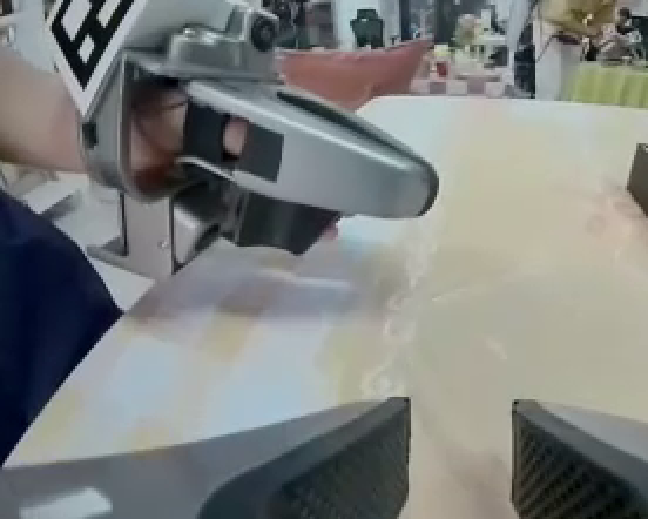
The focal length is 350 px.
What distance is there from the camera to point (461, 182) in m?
0.29

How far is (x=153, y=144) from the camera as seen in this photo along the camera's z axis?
0.17 metres

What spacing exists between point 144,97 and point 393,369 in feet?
0.53

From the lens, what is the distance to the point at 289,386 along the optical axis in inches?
6.46

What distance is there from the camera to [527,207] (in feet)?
0.78

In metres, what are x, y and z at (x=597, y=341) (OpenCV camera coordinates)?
(0.125, 0.043, 0.132)

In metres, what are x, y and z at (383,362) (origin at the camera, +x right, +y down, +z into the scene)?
(0.026, 0.048, 0.162)

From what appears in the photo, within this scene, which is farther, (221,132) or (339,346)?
(339,346)

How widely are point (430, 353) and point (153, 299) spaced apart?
7.06 inches

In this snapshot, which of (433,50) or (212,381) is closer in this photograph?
(212,381)

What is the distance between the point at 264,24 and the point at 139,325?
0.596ft

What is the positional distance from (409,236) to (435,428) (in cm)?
14.0

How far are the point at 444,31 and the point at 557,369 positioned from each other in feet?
21.23

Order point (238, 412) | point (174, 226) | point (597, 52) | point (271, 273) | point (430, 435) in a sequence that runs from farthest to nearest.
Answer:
point (597, 52)
point (271, 273)
point (174, 226)
point (238, 412)
point (430, 435)

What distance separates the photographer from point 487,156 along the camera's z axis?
33.1 cm

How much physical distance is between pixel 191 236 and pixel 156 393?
3.05 inches

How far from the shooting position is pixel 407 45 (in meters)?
1.11

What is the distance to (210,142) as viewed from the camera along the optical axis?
15.1 cm

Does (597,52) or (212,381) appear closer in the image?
(212,381)

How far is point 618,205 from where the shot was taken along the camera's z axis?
8.34 inches

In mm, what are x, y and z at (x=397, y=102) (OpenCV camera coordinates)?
(115, -273, 573)

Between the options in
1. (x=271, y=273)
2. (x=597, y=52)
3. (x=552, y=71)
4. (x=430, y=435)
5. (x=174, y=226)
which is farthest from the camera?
(x=552, y=71)

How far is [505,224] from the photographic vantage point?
227 millimetres
